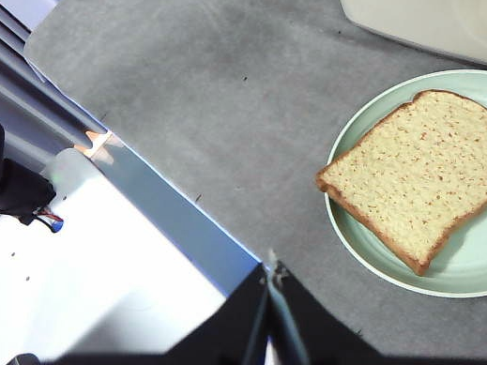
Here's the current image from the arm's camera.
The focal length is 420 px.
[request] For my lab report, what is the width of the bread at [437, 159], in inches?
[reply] Close to 5.5 inches.
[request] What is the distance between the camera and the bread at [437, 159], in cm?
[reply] The camera is 34.2 centimeters from the bread at [437, 159].
